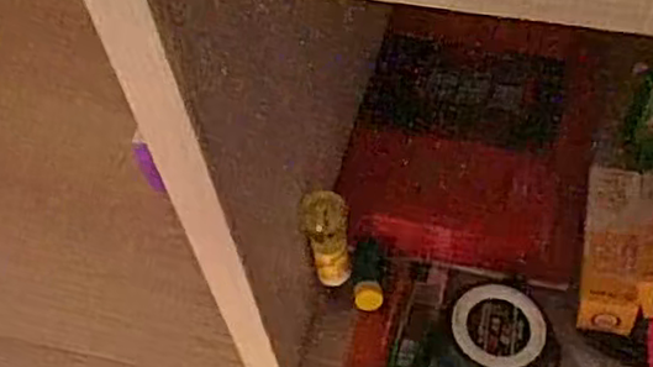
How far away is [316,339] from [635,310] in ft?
0.572

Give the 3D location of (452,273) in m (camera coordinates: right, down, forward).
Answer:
(0.074, 0.053, 0.495)

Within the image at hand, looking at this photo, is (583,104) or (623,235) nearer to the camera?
(623,235)

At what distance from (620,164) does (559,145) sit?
3.8 cm

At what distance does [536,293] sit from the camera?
1.534ft

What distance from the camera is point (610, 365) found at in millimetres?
451

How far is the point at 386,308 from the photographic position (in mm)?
476

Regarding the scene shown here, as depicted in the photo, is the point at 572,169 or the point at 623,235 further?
the point at 572,169

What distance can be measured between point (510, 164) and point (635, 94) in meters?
0.087

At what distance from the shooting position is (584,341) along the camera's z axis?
1.497 feet

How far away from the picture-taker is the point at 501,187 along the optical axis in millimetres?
520

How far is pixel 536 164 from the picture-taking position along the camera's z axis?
52.1cm

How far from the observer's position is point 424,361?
46.1 cm

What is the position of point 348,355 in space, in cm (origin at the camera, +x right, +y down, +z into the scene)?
(1.2, 9.5, 47.1)

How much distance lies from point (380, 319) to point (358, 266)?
3.5 cm

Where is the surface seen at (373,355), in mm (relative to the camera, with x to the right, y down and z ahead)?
(26, 95, 468)

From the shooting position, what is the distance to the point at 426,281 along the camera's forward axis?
488 millimetres

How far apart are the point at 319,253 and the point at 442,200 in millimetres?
104

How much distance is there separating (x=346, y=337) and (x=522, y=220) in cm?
13.1

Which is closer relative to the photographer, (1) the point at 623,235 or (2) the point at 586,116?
(1) the point at 623,235

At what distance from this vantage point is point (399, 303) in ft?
1.566
